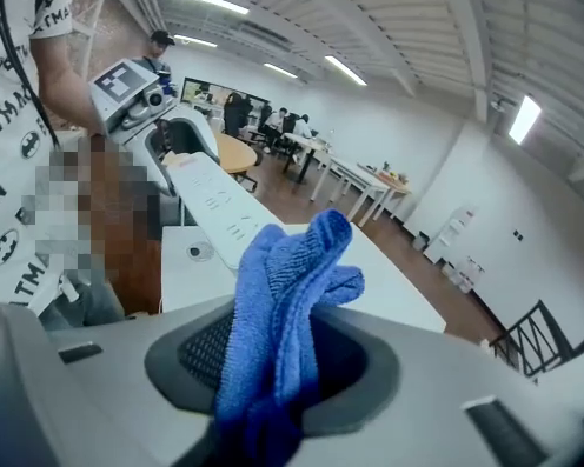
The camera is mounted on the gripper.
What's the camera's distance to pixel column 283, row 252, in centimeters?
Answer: 10.4 cm.
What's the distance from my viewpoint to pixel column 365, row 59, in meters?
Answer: 2.647 m.
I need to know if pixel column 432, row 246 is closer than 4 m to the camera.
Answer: Yes.
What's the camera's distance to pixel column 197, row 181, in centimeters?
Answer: 16.3 cm.
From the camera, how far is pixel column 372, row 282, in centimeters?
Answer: 57.2 cm.
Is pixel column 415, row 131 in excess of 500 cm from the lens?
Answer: No.
